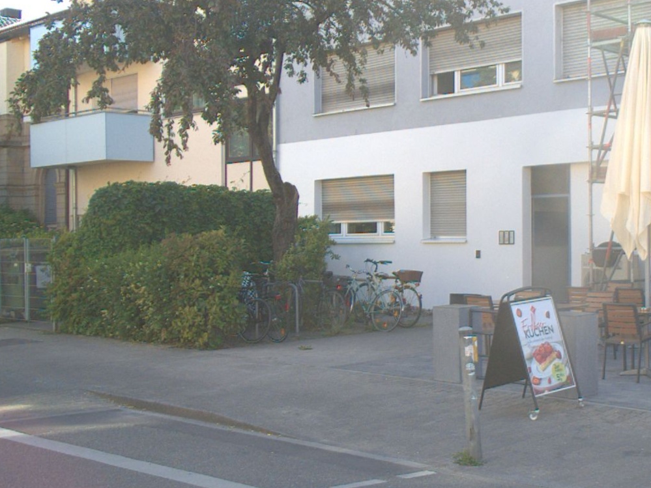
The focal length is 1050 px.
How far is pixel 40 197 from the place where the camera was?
115 ft

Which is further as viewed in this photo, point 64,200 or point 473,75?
point 64,200

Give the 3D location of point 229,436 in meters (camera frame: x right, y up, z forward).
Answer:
(-0.87, -1.67, 9.72)

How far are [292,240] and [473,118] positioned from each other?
4761 mm

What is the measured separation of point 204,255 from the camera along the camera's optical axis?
15.7 metres

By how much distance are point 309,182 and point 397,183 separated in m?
2.92

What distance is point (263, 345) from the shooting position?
16257mm

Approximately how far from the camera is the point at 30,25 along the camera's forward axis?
39.1 meters

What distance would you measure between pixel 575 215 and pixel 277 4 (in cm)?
690

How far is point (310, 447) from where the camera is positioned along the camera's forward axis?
919cm

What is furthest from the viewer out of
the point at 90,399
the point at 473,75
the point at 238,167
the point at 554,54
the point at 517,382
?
the point at 238,167

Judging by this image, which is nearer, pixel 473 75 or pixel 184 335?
pixel 184 335

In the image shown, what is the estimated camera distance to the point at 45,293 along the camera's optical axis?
1886cm

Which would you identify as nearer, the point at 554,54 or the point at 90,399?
the point at 90,399

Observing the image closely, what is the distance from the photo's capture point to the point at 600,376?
11.9 m

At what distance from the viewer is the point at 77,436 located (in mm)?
9720

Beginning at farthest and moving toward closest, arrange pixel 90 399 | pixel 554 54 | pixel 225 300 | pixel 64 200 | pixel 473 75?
pixel 64 200 → pixel 473 75 → pixel 554 54 → pixel 225 300 → pixel 90 399

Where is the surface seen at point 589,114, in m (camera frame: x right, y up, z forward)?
(4.82, 2.25, 18.87)

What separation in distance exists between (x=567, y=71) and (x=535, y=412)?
36.4 ft

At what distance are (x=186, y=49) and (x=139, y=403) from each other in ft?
16.0

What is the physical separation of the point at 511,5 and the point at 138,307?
9.14 meters

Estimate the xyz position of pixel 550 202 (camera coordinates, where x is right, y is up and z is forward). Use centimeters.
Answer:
(459, 80, 2114)

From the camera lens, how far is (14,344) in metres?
17.0
